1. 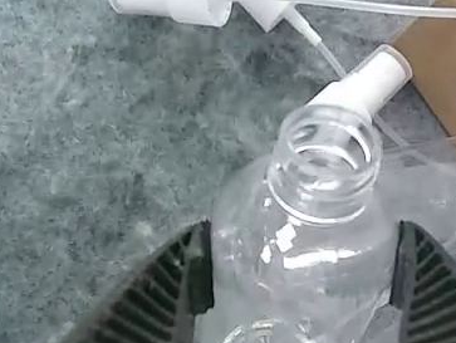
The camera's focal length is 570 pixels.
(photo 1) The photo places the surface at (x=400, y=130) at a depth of 22.1 centimetres.
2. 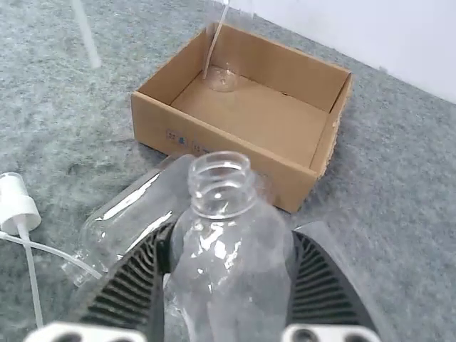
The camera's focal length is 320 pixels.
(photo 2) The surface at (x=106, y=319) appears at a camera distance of 8.1 centimetres.
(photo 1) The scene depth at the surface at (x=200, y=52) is 21.6 centimetres.
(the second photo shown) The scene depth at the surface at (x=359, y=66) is 41.9 centimetres.
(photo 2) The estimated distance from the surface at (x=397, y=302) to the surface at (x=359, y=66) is 30.1 centimetres.
